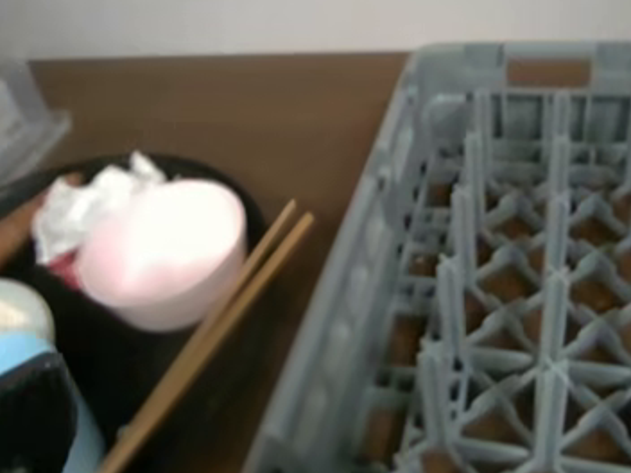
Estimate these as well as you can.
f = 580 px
side-to-side offset of the chopstick at (262, 269) from fingertips
left 6.2cm
Compute the distance along the gripper's forward axis from the finger tips to the chopstick at (262, 269).
28.0cm
